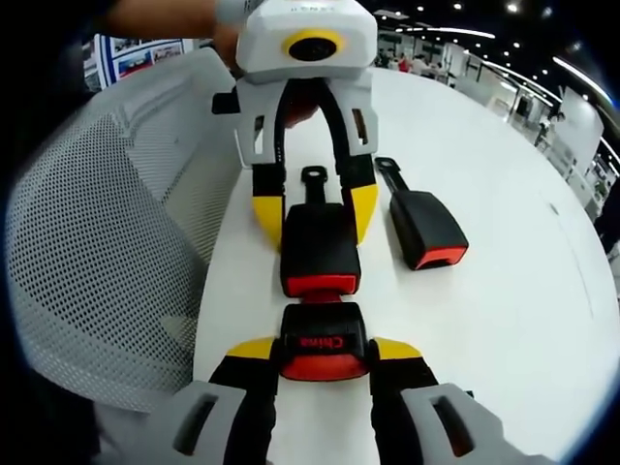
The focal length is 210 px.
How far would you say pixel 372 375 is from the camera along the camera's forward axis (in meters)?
0.075

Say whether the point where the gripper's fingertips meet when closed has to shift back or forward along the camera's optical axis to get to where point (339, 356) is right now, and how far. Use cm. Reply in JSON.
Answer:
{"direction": "back", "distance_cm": 3.1}

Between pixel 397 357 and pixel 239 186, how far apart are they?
22.5cm

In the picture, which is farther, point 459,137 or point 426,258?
point 459,137

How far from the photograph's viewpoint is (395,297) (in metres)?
0.145

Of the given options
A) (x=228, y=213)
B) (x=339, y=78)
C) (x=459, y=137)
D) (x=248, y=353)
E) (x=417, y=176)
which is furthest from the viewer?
(x=459, y=137)

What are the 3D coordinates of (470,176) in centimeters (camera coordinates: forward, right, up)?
(24.3, 24.0, 10.0)

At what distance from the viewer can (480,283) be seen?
0.145 meters

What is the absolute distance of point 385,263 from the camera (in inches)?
6.38

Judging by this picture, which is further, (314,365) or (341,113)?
(341,113)

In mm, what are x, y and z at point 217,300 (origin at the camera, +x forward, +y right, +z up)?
(144, -78, -47)

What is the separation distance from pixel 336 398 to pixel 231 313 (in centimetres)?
9.7

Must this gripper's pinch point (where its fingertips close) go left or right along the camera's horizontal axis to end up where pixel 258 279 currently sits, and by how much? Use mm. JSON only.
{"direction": "left", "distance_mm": 50}

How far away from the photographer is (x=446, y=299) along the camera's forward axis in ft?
0.459

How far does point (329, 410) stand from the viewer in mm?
99

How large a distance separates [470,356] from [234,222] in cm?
24.4

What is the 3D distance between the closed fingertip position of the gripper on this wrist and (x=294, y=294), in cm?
3.3

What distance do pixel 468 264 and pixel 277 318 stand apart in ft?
0.582

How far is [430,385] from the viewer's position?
5.3cm

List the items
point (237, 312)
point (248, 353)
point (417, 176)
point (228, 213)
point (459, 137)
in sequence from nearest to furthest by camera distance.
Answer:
point (248, 353)
point (237, 312)
point (228, 213)
point (417, 176)
point (459, 137)

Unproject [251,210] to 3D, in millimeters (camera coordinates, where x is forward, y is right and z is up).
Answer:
(199, -65, 30)

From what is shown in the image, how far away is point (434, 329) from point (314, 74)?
0.197m

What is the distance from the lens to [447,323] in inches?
5.06

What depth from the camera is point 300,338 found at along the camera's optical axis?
102 millimetres

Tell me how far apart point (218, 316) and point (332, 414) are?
0.108 metres

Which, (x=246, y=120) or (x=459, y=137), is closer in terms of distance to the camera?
(x=246, y=120)

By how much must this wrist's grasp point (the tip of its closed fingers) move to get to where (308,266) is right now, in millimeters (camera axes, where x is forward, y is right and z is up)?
(4, -9, 45)
